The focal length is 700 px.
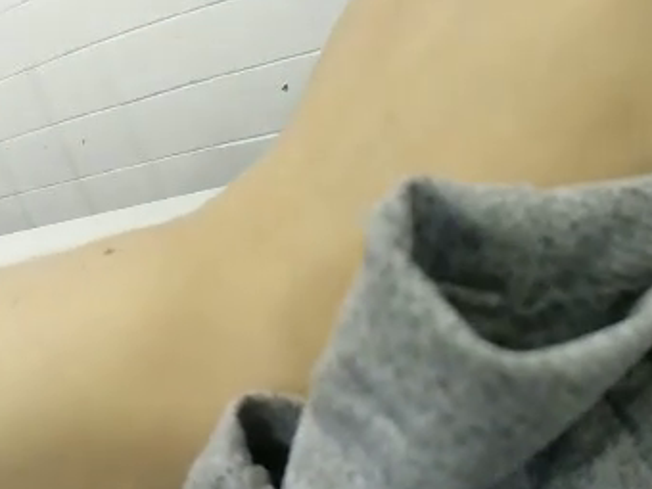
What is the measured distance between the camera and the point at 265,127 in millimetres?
1865

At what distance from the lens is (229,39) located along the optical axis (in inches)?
70.19

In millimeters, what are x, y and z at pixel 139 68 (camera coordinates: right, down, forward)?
(-537, -492, 1880)

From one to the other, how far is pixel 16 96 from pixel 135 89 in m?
0.453

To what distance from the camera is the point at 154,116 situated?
6.338 ft

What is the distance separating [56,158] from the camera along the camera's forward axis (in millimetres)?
2084

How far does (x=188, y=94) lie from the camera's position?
187.8 centimetres

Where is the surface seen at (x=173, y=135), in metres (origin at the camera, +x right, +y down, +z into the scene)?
(-0.440, -0.308, 1.943)

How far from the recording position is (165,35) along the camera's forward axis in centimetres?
182.2

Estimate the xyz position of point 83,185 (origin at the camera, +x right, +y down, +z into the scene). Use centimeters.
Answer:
(-76.9, -18.0, 210.2)

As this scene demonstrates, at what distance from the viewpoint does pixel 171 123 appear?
1928 millimetres

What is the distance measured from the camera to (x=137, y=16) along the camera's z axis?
5.968 feet

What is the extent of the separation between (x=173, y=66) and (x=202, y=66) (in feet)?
0.286

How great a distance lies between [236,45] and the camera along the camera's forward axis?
1.787m
